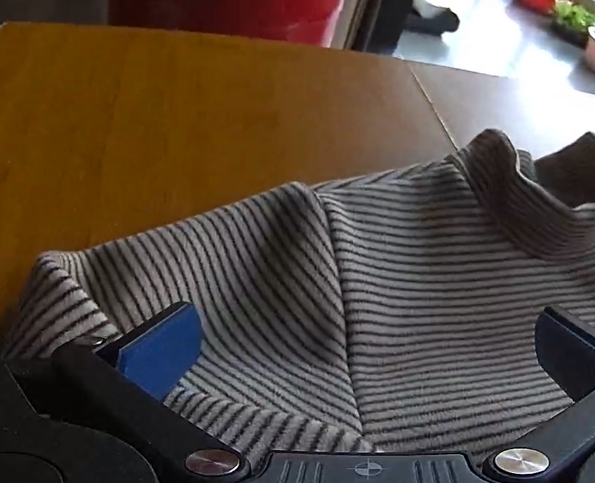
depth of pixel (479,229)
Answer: 0.201 m
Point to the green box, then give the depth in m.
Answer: no green box in view
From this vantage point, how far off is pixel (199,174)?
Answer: 0.220 m
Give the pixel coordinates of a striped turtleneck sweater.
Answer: (435,282)
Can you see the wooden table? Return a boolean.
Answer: true
